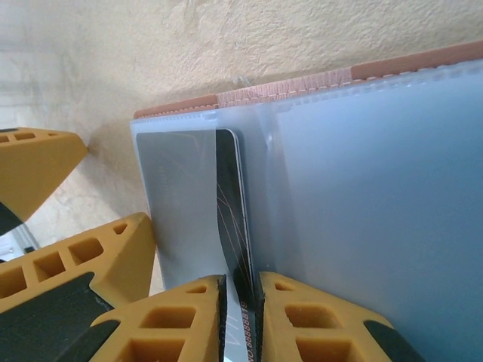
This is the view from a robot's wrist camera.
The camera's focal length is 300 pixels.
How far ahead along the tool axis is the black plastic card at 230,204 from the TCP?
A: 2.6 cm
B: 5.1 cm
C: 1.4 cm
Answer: C: 1.4 cm
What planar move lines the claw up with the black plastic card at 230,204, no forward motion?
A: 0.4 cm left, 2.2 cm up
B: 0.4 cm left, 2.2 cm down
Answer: A: 0.4 cm left, 2.2 cm up
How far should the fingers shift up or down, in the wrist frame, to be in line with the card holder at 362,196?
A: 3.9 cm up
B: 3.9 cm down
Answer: A: 3.9 cm up
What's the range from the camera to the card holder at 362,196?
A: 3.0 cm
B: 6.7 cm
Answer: B: 6.7 cm
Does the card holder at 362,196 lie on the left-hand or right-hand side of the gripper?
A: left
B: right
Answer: B: right
